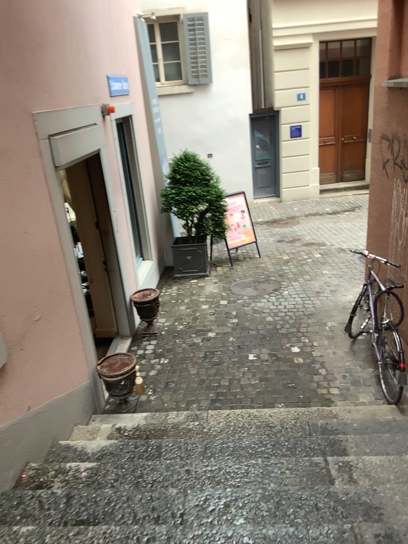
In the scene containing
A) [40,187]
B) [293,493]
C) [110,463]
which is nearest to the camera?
[293,493]

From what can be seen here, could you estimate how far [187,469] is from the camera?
8.16ft

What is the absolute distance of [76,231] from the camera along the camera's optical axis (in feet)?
15.9

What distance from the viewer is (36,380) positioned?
2.87 m

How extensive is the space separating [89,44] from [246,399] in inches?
144

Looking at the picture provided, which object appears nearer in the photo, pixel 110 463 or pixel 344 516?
pixel 344 516

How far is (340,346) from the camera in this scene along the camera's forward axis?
476 centimetres

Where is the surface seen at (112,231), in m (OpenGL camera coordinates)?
(-0.97, 0.37, -4.84)

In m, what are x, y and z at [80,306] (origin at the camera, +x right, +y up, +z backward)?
(-1.01, -0.33, -3.70)

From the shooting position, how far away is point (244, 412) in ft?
11.7

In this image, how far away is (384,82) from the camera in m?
4.22

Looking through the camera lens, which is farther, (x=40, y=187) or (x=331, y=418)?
(x=331, y=418)

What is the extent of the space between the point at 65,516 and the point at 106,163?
3.47 m

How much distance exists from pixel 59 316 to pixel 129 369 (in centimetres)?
106

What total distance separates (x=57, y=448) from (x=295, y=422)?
1667 mm

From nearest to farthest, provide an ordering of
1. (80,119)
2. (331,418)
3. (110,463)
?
(110,463) → (331,418) → (80,119)

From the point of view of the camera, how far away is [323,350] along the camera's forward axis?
4.70 meters

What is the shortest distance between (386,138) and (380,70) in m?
0.63

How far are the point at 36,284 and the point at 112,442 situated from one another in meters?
1.16

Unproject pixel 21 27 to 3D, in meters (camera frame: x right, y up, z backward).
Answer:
(-1.18, 1.55, -2.92)

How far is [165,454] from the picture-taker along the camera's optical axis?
8.93 ft

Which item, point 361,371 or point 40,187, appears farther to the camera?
point 361,371

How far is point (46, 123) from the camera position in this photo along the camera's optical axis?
322 centimetres
